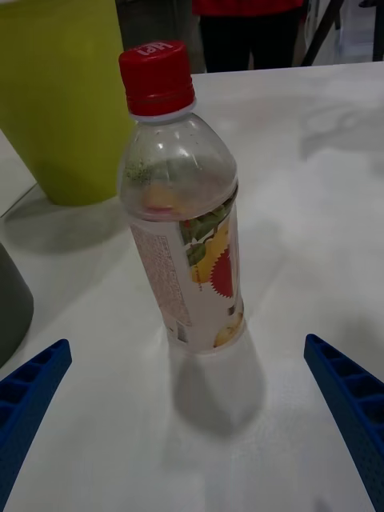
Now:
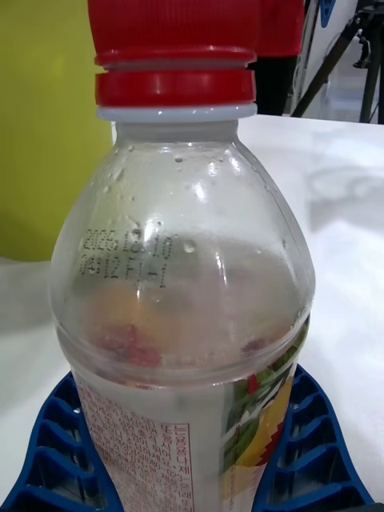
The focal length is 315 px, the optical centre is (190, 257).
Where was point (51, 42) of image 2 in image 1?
[84, 28]
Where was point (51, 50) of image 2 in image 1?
[85, 34]
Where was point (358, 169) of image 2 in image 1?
[350, 105]
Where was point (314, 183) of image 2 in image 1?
[309, 122]
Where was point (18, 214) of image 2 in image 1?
[70, 165]
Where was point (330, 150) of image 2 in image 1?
[325, 92]
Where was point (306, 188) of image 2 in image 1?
[300, 127]
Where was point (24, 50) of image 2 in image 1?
[67, 37]
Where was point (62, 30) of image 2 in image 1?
[90, 18]
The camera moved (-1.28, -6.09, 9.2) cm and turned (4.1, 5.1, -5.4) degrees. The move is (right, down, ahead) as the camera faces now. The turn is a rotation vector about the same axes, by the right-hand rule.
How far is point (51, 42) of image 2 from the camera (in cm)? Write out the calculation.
Match in image 1: (84, 28)
Lens distortion: small
Corrected for the turn = (84, 28) rotated by (-4.1, -5.1, 5.4) degrees = (79, 45)
Disparity in x = 79 − 51 = 28 px
Pixels from centre = 79 − 190 = -111 px
Depth = (focal length × move right − pixels from centre × move ahead) / disparity = (315 × (-1.28) − (-111) × 9.2) / 28 = (-403.2 − (-1021.2)) / 28 = 618 / 28 = 22.1 cm
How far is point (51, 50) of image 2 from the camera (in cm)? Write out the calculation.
Match in image 1: (85, 34)
Lens distortion: small
Corrected for the turn = (85, 34) rotated by (-4.1, -5.1, 5.4) degrees = (79, 50)
Disparity in x = 79 − 51 = 28 px
Pixels from centre = 79 − 190 = -111 px
Depth = (focal length × move right − pixels from centre × move ahead) / disparity = (315 × (-1.28) − (-111) × 9.2) / 28 = (-403.2 − (-1021.2)) / 28 = 618 / 28 = 22.1 cm
